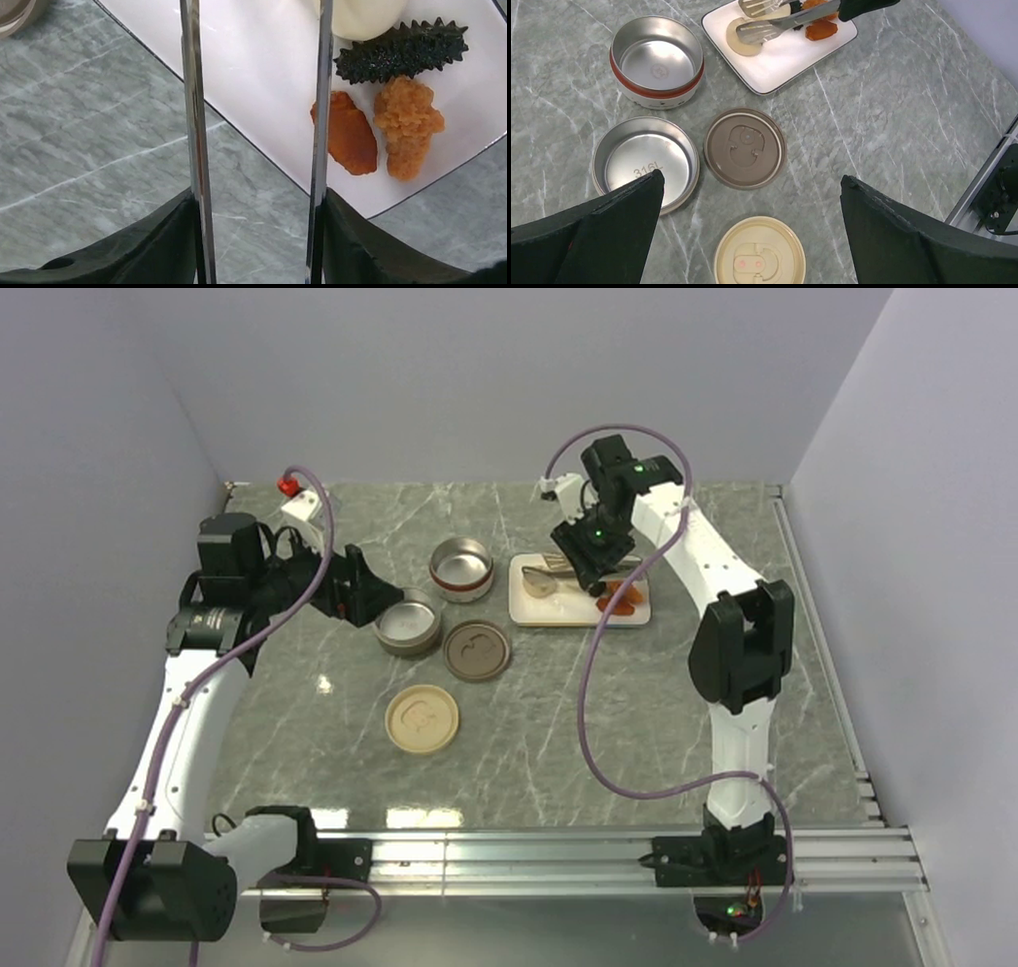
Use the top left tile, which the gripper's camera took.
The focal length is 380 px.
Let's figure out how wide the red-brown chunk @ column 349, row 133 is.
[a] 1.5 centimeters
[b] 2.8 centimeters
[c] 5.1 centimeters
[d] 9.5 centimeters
b
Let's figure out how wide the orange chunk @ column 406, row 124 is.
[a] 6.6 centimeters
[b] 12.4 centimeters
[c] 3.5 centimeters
c
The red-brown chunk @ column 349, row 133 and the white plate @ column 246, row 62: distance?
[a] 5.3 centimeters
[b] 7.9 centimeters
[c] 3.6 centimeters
b
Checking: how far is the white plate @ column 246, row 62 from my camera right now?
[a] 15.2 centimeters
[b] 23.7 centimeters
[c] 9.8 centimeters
b
